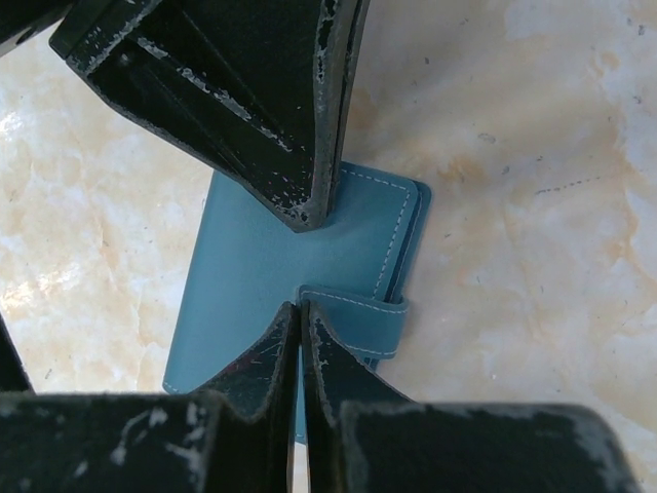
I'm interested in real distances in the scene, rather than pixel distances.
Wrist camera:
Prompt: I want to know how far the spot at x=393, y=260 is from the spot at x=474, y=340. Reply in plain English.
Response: Best guess: 4.6 centimetres.

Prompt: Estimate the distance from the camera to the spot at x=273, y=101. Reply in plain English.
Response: Roughly 11.1 centimetres from the viewpoint.

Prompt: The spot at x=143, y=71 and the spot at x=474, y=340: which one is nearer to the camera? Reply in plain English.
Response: That would be the spot at x=143, y=71.

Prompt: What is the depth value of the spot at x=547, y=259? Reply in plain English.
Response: Somewhere near 16.2 centimetres.

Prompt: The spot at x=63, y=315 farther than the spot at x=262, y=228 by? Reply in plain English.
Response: Just about 2.8 centimetres.

